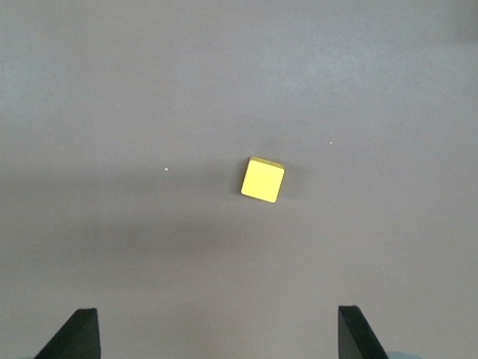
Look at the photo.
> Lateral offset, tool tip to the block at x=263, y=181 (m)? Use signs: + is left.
-0.039
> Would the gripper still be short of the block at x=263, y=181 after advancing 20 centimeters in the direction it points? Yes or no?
yes
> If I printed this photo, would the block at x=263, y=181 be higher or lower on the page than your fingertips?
higher
